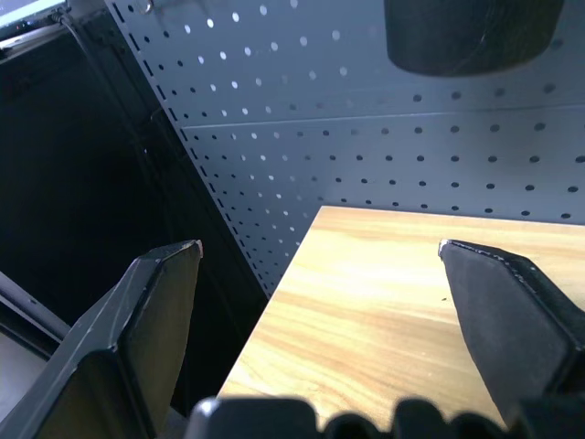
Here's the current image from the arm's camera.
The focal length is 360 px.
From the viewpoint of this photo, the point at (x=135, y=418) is 2.6 in away.
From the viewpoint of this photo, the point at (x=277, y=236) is 20.7 in away.
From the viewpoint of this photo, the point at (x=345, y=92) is 11.8 in away.
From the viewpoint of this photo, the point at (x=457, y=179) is 12.4 in away.
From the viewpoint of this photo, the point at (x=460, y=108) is 10.5 in away.
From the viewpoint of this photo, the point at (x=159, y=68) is 15.1 in away.
